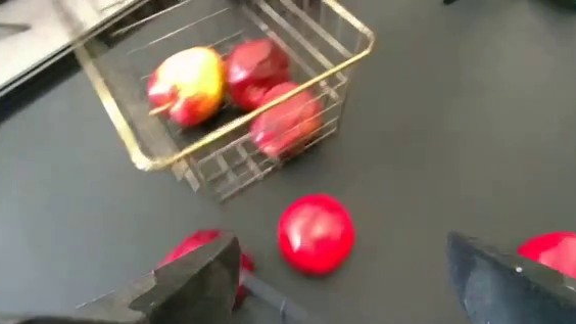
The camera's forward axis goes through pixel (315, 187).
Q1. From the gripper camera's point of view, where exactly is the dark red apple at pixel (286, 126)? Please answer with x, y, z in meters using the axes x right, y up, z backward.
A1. (-0.029, 0.061, -0.331)

